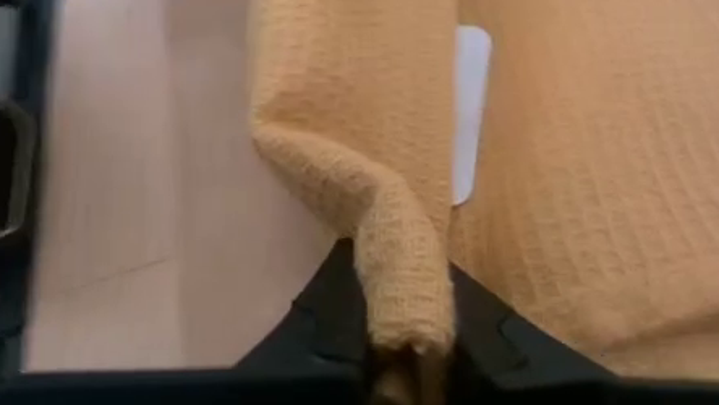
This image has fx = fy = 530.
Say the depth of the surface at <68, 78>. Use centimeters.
16.8 centimeters or so.
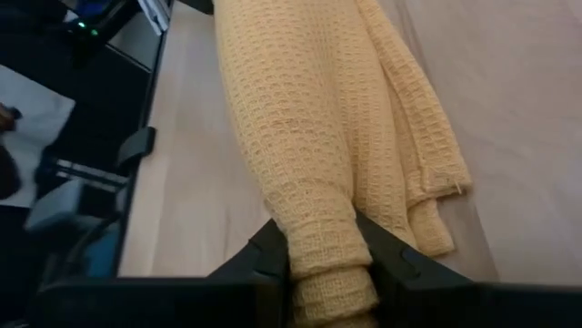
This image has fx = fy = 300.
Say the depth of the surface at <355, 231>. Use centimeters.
7.7 centimeters or so.
